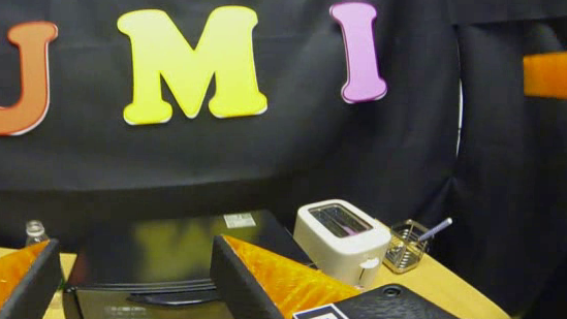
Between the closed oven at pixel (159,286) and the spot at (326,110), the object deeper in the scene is the spot at (326,110).
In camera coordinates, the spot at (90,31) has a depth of 0.559 m.
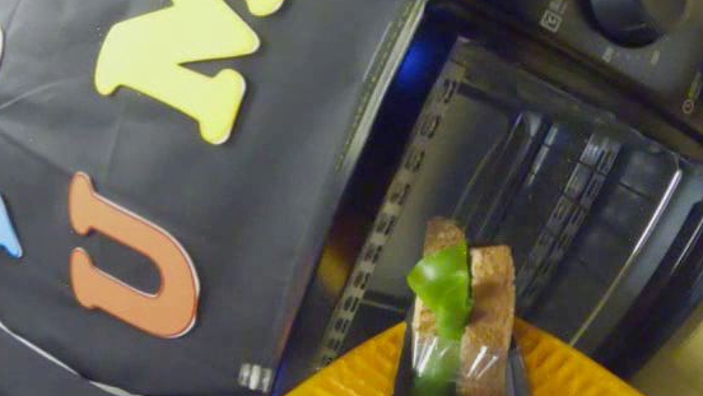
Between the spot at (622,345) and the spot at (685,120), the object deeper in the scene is the spot at (622,345).
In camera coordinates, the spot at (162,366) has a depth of 0.789 m.
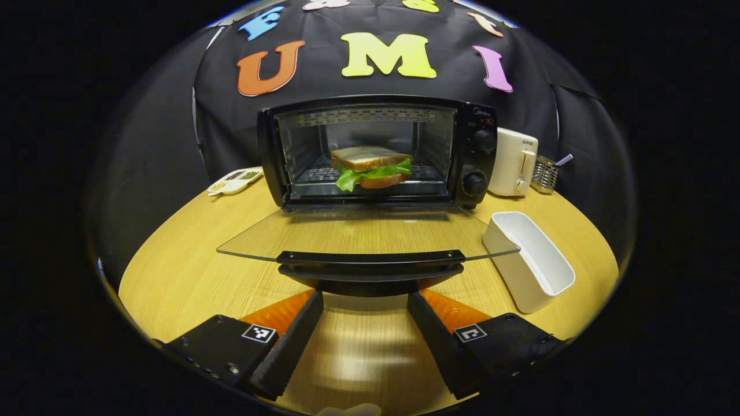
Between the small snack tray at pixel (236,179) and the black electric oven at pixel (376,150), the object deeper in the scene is the small snack tray.
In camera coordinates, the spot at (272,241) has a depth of 0.232 m.
